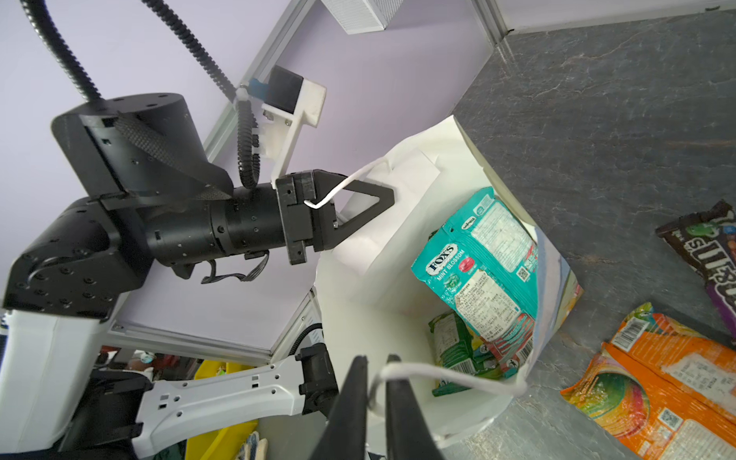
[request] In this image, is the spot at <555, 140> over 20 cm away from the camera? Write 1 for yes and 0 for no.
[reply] 1
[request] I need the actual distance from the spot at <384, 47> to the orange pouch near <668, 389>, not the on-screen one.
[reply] 63.8 cm
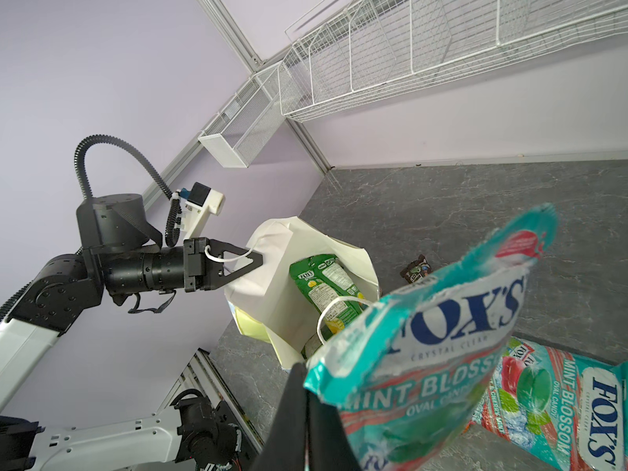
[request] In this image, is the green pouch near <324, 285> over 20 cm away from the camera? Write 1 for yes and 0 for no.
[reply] 1
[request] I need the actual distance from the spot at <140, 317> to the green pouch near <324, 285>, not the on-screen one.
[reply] 58.2 cm
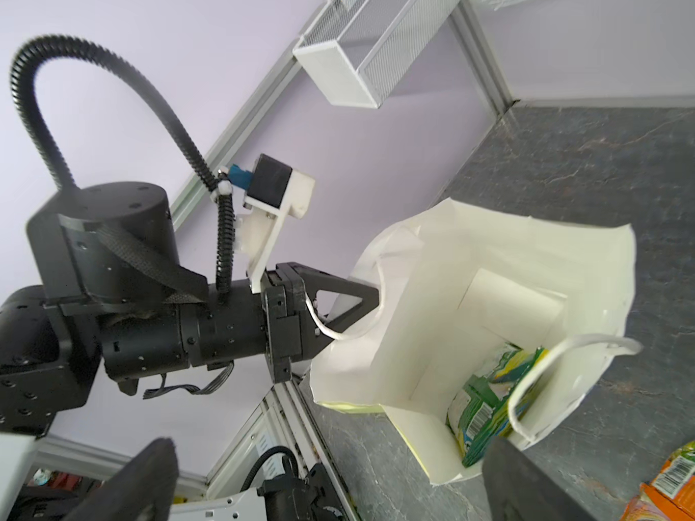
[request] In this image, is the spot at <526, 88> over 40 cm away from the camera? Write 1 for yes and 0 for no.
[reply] 1
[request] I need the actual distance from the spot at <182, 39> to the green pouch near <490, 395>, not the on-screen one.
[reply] 61.4 cm
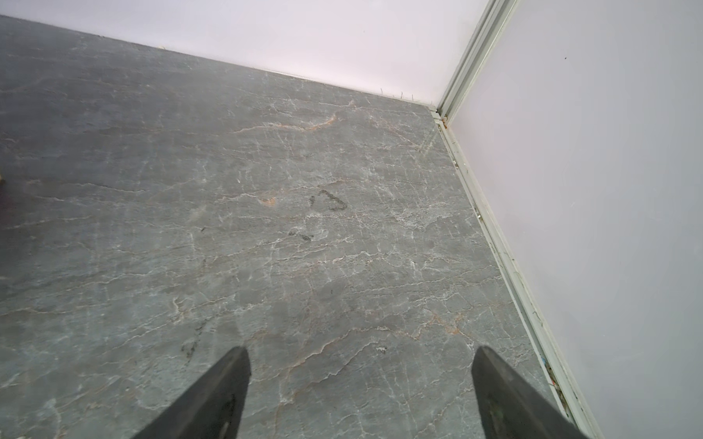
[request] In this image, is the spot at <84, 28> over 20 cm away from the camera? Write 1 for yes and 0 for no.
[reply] 1
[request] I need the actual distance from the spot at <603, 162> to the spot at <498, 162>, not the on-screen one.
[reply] 15.1 cm
